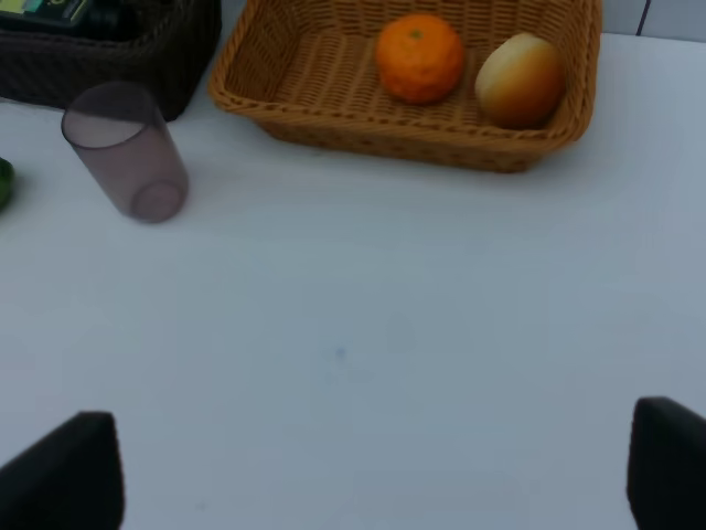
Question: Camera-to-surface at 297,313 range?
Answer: 49.2 cm

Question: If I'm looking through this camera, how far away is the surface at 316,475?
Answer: 42.4 cm

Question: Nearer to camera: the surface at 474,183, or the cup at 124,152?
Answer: the cup at 124,152

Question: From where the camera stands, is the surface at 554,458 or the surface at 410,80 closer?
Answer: the surface at 554,458

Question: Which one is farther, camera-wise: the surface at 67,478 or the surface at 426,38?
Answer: the surface at 426,38

